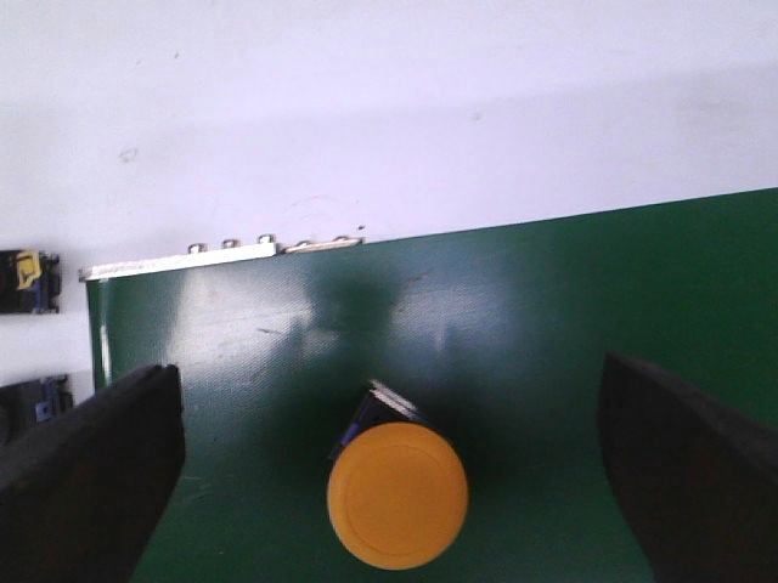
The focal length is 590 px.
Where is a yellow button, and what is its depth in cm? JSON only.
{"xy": [398, 482], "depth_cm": 16.1}
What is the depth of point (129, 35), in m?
0.307
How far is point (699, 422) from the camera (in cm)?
7.6
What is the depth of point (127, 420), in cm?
8.2
